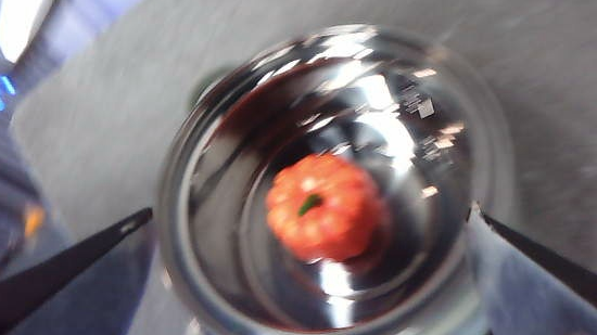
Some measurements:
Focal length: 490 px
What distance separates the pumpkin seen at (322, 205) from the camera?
~13.1 inches.

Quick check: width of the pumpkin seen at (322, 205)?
~3.1 inches.

